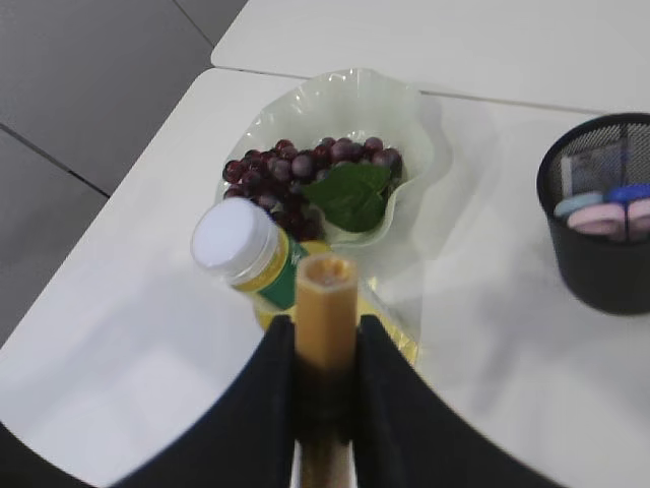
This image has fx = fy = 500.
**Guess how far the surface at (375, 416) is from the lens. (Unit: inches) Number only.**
3.2

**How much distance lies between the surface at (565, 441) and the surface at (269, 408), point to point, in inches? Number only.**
11.7

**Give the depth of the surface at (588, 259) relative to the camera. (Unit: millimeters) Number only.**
282

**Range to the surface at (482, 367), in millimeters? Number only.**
354

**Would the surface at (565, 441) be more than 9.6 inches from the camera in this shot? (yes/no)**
yes

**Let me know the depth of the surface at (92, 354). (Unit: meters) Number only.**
0.558

